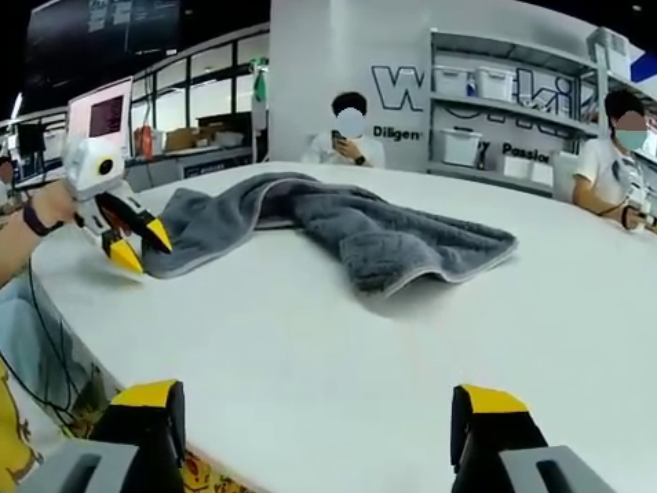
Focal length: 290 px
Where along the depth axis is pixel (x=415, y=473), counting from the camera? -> 11.9cm.
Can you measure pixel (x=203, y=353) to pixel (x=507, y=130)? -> 300.2cm or so.
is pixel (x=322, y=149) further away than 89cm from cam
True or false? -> True
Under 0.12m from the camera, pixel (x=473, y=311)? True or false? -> False
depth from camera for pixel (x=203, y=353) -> 20.4cm.
